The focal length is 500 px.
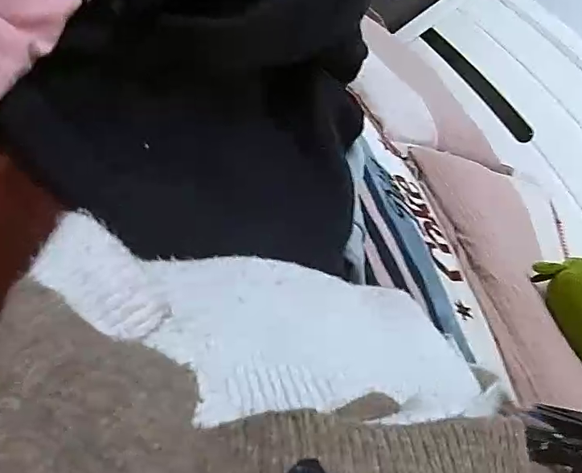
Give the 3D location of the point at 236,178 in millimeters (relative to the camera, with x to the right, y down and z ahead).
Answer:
(-27, -30, 253)

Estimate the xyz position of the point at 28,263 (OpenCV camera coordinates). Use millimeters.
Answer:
(-95, 8, 162)

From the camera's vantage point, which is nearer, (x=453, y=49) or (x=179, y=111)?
(x=179, y=111)

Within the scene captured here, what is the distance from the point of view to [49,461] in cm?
8.7

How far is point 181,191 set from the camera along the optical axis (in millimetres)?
229

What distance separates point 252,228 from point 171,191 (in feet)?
0.151

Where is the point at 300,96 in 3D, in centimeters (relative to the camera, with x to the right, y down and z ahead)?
(0.9, -8.7, 29.9)

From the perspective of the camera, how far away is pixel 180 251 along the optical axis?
0.220 m

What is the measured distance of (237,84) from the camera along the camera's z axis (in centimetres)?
26.0

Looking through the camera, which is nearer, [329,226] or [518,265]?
[329,226]

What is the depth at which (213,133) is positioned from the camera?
0.826ft

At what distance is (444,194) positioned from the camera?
0.849 m

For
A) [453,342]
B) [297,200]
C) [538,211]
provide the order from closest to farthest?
[297,200]
[453,342]
[538,211]

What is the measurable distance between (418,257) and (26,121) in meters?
0.500

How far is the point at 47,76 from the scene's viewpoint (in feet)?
0.669

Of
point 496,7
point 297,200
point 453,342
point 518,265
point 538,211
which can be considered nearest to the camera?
point 297,200

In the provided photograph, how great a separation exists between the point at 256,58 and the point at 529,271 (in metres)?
0.686

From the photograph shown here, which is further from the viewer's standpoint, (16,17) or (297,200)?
(297,200)

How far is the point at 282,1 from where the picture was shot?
223 millimetres

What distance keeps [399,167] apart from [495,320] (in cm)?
31.4

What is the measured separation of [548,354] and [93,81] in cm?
66.1

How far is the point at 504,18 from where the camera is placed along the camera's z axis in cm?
131.7

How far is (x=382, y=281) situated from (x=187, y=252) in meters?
0.267
